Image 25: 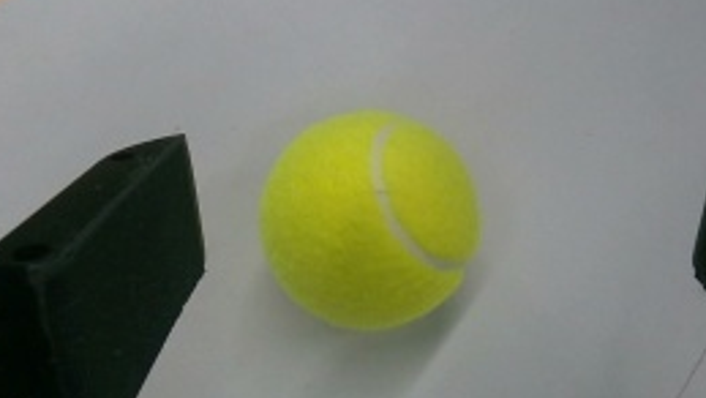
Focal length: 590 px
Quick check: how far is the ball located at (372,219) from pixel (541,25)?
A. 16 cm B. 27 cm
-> A.
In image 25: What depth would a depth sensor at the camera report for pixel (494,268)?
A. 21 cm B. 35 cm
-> A.
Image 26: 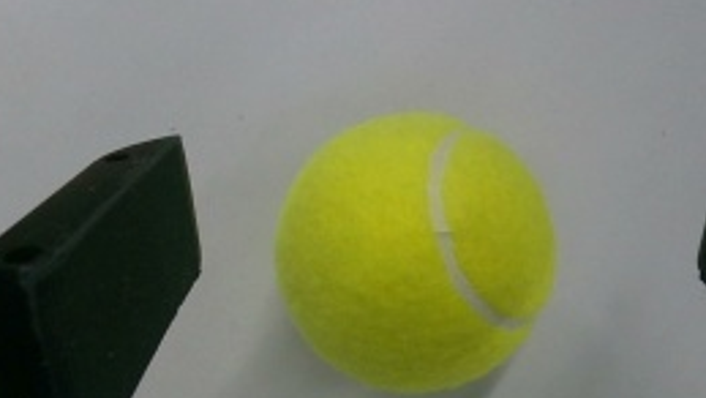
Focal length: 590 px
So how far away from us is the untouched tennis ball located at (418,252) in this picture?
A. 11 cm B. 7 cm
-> A.
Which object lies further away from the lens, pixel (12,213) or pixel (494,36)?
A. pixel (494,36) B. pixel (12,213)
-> A.
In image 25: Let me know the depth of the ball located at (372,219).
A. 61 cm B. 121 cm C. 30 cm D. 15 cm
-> D.
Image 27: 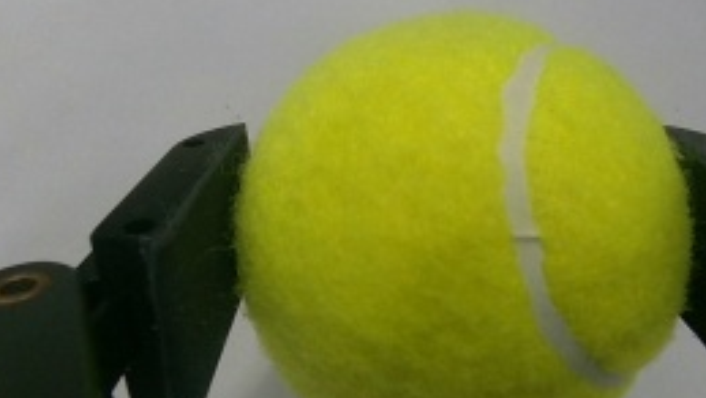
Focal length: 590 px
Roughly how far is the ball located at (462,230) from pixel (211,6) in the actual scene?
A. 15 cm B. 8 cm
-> A.
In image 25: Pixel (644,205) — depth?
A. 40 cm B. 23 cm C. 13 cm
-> B.
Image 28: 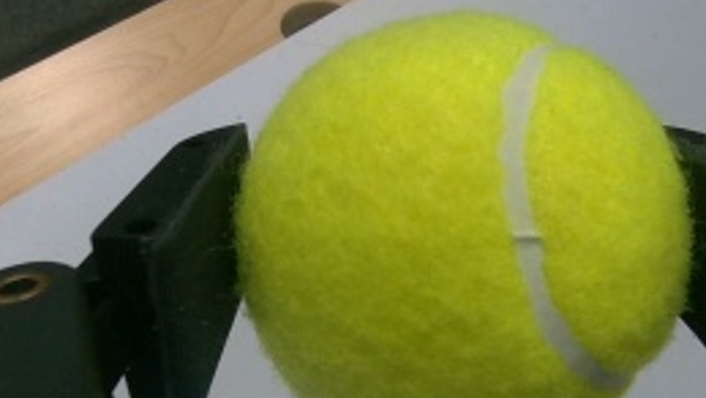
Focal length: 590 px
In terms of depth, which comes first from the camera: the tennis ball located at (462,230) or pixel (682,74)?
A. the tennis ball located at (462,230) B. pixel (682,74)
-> A.
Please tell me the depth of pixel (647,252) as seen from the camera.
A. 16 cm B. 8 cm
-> B.
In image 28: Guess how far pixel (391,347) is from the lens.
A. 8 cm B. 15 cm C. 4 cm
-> A.
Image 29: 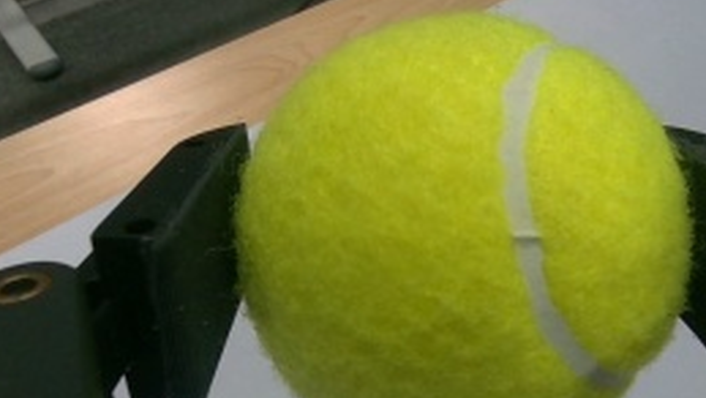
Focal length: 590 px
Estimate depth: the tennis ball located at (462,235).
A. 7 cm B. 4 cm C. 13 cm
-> A.
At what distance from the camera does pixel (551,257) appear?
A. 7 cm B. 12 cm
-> A.
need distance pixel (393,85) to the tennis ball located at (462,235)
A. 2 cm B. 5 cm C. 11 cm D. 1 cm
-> A.
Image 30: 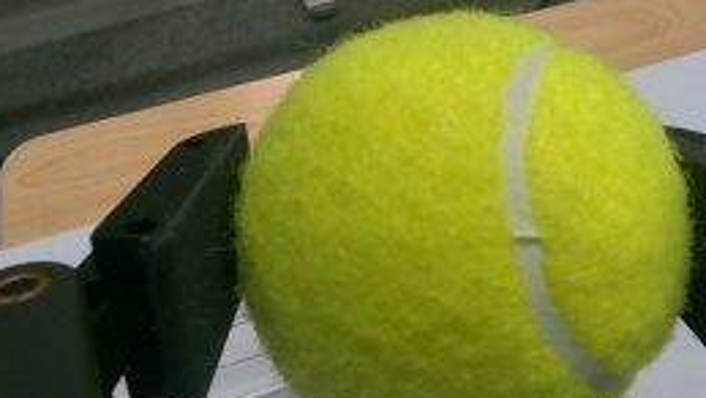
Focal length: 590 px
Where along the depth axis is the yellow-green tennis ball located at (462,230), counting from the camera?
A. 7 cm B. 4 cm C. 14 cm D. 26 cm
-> A.
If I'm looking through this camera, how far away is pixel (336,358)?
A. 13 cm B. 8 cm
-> B.
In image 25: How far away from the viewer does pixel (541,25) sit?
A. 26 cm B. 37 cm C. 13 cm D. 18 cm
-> A.
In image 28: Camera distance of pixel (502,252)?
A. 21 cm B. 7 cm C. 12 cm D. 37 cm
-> B.
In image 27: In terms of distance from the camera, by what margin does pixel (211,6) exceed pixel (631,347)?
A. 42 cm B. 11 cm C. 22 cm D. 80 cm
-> B.
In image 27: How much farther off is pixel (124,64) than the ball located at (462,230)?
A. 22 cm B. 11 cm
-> B.
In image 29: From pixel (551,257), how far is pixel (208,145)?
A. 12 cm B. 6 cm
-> B.
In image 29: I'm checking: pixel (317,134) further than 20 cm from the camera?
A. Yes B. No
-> B.
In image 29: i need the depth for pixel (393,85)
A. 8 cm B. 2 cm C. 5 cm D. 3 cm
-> A.
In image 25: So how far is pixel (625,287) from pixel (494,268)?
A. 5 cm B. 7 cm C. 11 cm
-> A.
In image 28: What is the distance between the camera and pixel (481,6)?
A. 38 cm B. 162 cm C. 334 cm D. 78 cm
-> A.
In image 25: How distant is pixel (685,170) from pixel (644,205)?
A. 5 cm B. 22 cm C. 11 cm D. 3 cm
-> D.
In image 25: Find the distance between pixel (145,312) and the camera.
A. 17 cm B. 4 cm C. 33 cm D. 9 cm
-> D.
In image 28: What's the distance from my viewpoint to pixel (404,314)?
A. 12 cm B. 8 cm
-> B.
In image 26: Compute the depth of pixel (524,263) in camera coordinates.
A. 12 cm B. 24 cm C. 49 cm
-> A.
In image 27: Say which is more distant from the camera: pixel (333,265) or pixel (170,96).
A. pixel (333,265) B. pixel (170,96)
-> B.
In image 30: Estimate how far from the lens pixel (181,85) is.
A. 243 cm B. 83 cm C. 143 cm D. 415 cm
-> C.
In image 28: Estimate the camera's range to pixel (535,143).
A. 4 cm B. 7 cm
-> B.
